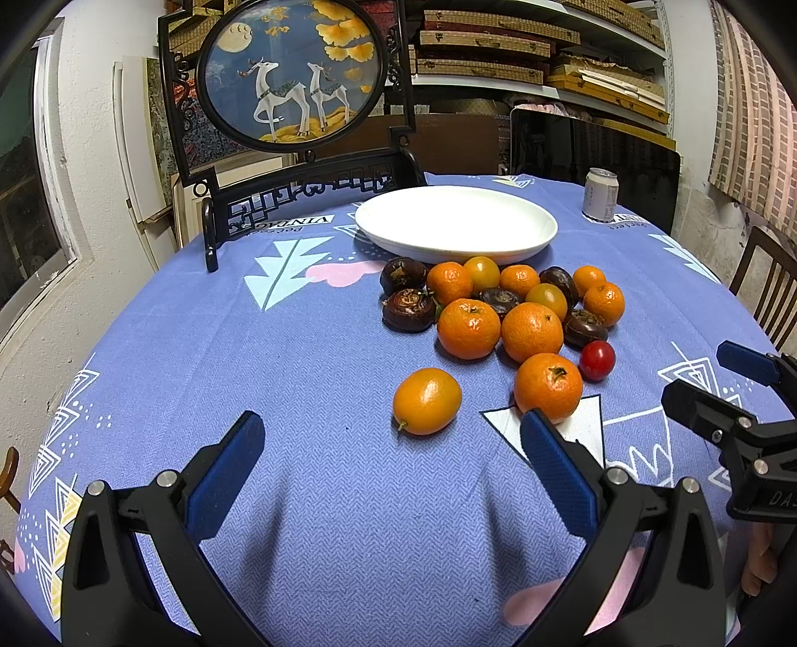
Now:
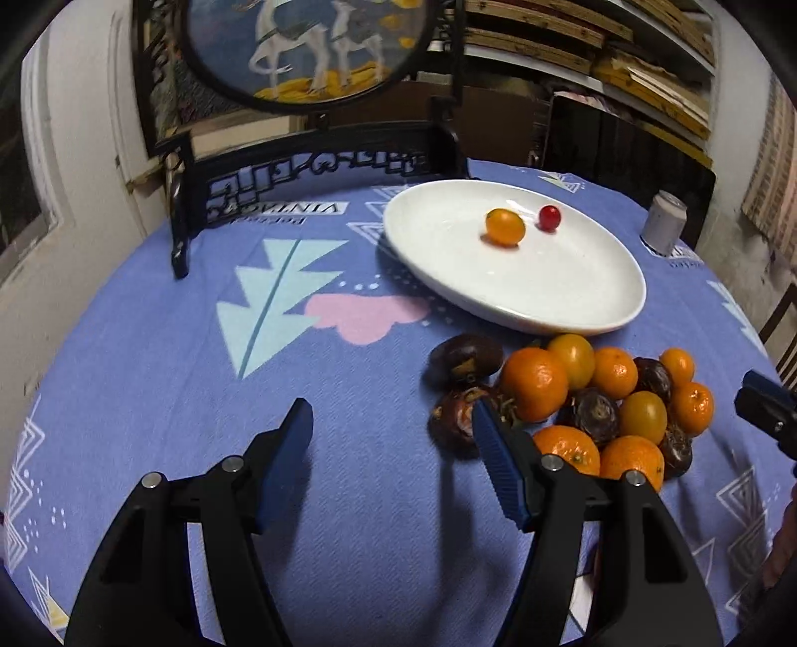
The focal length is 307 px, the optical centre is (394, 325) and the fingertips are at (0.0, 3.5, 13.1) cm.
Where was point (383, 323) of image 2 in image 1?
[357, 275]
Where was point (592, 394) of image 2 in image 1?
[499, 290]
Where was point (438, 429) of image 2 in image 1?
[386, 313]
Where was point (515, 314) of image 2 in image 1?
[441, 249]
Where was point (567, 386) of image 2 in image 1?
[471, 281]
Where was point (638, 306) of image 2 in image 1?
[546, 239]
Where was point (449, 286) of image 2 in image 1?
[394, 241]
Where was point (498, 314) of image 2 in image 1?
[430, 252]
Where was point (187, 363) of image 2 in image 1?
[224, 311]
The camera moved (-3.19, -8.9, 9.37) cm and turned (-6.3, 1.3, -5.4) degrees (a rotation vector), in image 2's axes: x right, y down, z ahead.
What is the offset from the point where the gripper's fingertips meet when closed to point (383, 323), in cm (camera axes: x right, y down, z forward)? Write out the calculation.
Same point in image 1: (357, 275)
Lens distortion: small
Without the rotation = (357, 275) rotated by (6.3, -1.3, 5.4) degrees = (356, 236)
Shift in y = 236 − 323 = -87 px
Pixels from centre = 236 − 325 = -89 px
Depth = (focal length × move down − pixels from centre × move ahead) ÷ shift = (307 × (-8.9) − (-89) × 9.37) ÷ (-87) = (-2732.3 − (-833.93)) ÷ (-87) = -1898.37 ÷ (-87) = 21.8 cm
Right of the camera = (x − centre x) × depth ÷ focal length = (383 − 394) × 21.8 ÷ 307 = -0.8 cm
Down from the camera = (y − centre y) × depth ÷ focal length = (323 − 325) × 21.8 ÷ 307 = -0.1 cm
From the fingertips = (right, down, depth) − fingertips = (-0.8, -0.1, 21.8) − (0.0, 3.5, 13.1) = (-0.8, -3.6, 8.7) cm
Between the fingers? no
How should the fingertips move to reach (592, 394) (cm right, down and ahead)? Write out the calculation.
Same point in image 1: (499, 290)
Lens distortion: too large to triangulate
Depth by eye ≈ 15.0 cm
Right of the camera ≈ 11.6 cm
Down from the camera ≈ 4.1 cm
From the fingertips = (right, down, depth) − fingertips = (11.6, 4.1, 15.0) − (0.0, 3.5, 13.1) = (11.6, 0.6, 1.9) cm
Between the fingers? no
